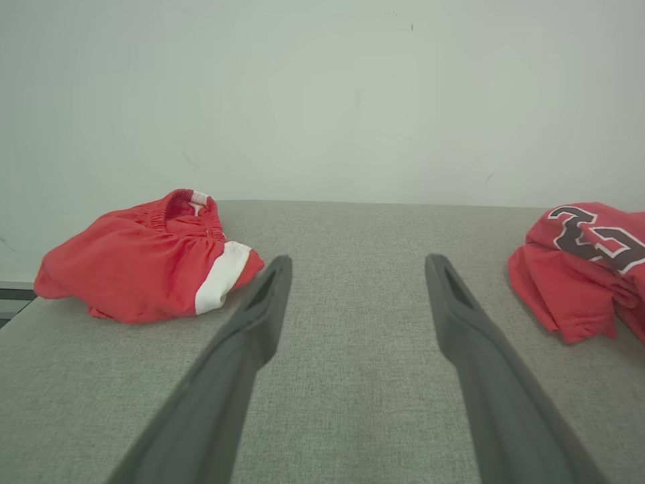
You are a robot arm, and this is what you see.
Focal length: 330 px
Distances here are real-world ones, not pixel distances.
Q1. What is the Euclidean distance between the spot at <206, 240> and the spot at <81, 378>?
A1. 13.2 cm

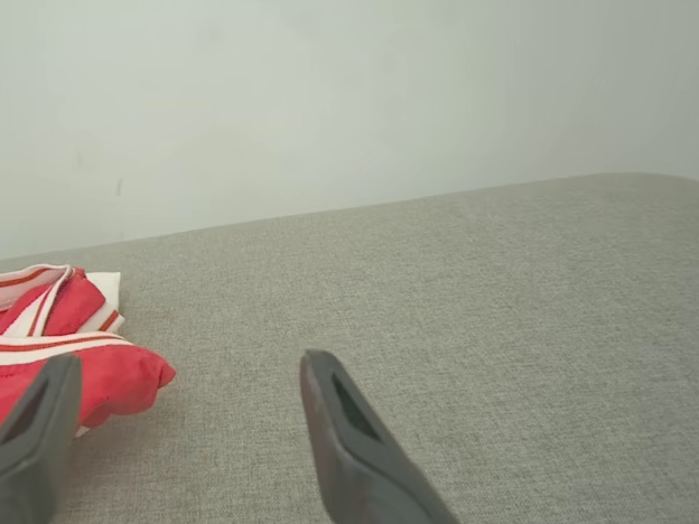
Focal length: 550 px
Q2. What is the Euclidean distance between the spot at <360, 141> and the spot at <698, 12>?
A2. 32.2 cm

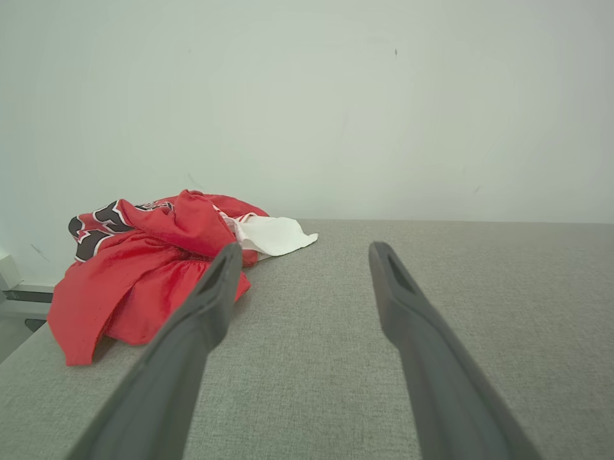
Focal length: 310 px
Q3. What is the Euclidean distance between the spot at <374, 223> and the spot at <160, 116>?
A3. 46.0 cm

